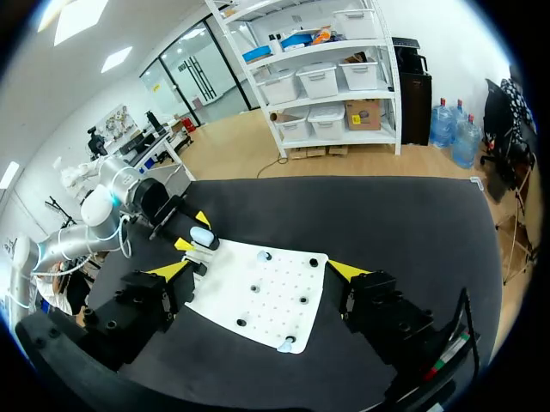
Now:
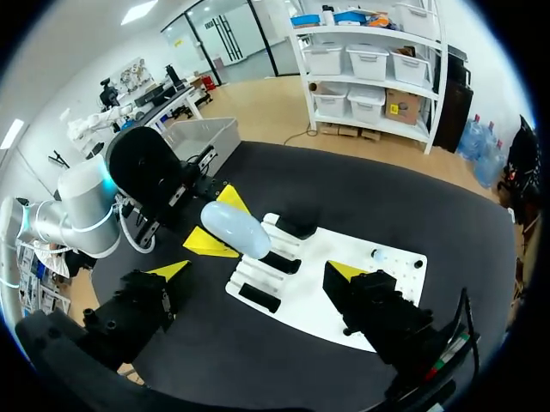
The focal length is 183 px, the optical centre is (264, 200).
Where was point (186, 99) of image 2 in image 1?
[165, 145]
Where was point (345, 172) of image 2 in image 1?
[258, 193]
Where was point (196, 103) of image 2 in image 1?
[177, 147]
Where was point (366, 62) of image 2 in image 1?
[316, 81]
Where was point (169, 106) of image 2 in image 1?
[151, 151]
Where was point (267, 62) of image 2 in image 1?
[240, 97]
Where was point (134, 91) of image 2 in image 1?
[120, 138]
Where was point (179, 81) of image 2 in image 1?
[160, 126]
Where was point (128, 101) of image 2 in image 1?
[114, 149]
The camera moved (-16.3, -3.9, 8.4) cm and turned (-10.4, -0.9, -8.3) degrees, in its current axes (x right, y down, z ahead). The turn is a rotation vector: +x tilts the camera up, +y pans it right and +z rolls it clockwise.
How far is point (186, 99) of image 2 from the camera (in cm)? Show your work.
Match in image 1: (165, 145)
Lens distortion: too large to triangulate
Depth by eye ≈ 156.2 cm
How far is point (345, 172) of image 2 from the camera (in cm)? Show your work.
Match in image 1: (258, 193)
Lens distortion: too large to triangulate
Depth by eye ≈ 34.0 cm
